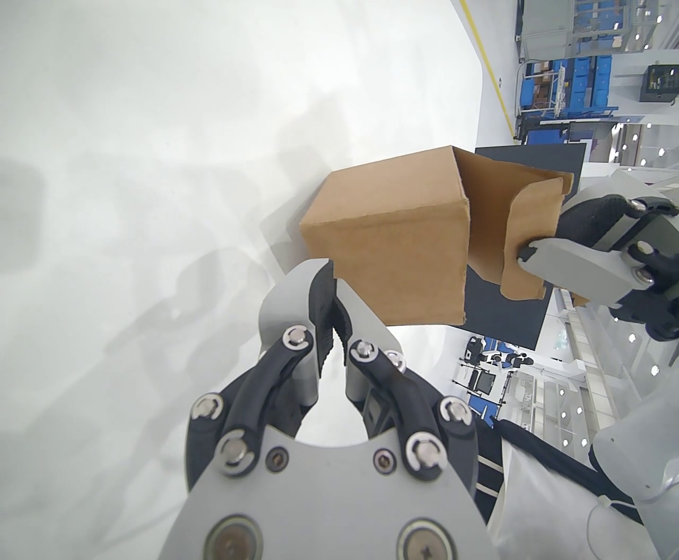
What's the distance to the spot at pixel [325, 208] from the camera position?
A) 14 cm
B) 136 cm
C) 30 cm
D) 64 cm
A
Determine whether the spot at pixel [466, 384] is positioned at a distance of less than 1000 cm from the camera.
A) Yes
B) No
A
Estimate the distance that separates the spot at pixel [504, 369] and the spot at pixel [82, 423].
A) 738 cm
B) 5187 cm
C) 1414 cm
D) 2708 cm
A
please estimate depth for the spot at pixel [82, 423]
A) 9 cm
B) 14 cm
A
Quick check: how far is the spot at pixel [325, 208] from the spot at pixel [193, 426]?
A) 12 cm
B) 56 cm
C) 26 cm
D) 124 cm
A
Estimate depth: the spot at pixel [504, 369].
A) 583 cm
B) 954 cm
A
Where along the depth axis is the spot at pixel [558, 536], counting from the camera?
A) 46 cm
B) 347 cm
C) 177 cm
D) 90 cm
A
